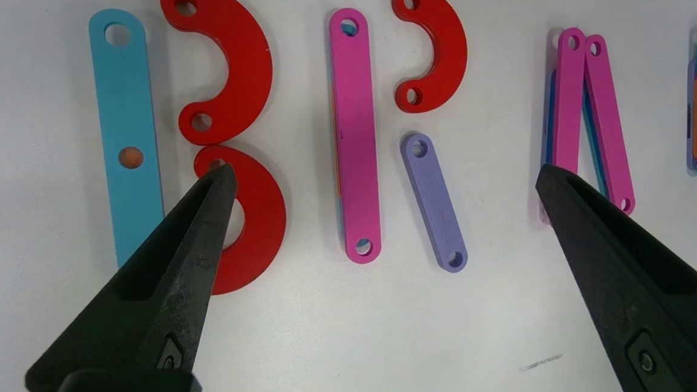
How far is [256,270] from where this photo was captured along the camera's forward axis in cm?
19.4

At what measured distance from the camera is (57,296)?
6.84 inches

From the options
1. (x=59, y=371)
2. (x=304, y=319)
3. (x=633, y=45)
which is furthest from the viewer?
(x=633, y=45)

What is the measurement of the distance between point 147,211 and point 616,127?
29.2 centimetres

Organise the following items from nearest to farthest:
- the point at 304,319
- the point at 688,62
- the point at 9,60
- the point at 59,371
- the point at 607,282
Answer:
the point at 59,371, the point at 607,282, the point at 9,60, the point at 304,319, the point at 688,62

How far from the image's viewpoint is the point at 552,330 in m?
0.275

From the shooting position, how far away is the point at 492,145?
9.54 inches

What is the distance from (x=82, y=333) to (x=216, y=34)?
0.146 m

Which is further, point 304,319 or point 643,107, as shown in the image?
point 643,107

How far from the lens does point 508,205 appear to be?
0.251 meters

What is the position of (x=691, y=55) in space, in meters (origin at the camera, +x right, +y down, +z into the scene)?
(0.270, -0.111, 0.295)

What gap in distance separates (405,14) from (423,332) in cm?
18.5

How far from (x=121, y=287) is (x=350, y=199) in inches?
5.43

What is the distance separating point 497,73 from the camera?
0.780ft

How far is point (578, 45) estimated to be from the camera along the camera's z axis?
0.243 m

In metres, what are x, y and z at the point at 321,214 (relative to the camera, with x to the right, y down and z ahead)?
(-0.015, 0.010, 0.210)

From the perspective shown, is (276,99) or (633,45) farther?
(633,45)

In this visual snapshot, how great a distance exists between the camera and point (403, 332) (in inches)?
9.21

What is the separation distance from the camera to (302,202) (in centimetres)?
20.6

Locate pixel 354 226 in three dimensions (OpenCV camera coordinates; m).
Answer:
(0.004, 0.016, 0.207)

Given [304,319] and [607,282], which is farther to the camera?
[304,319]

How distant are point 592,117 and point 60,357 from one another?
0.299 m

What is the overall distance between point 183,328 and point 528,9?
261 millimetres
